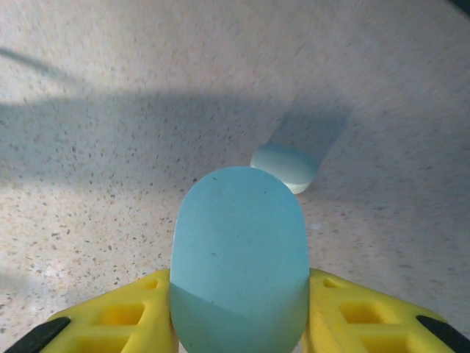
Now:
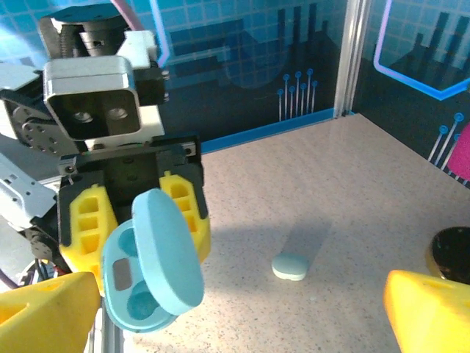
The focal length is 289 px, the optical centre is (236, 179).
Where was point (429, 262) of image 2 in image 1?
out of view
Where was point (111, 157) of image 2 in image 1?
out of view
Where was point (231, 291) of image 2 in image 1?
[171, 202]
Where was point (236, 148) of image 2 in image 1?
out of view
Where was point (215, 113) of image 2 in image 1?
out of view
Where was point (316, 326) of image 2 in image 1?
hidden
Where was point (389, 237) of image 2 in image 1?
[441, 142]
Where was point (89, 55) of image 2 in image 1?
out of view
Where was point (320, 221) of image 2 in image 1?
[335, 104]
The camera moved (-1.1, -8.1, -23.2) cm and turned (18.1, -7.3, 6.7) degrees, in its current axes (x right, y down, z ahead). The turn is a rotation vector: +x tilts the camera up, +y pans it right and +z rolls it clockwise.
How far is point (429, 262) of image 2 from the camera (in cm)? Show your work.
Same point in image 1: out of view, so can't triangulate
Depth by eye ≈ 47.1 cm
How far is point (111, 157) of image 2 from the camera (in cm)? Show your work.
Same point in image 1: out of view, so can't triangulate
Depth by eye ≈ 18.7 cm
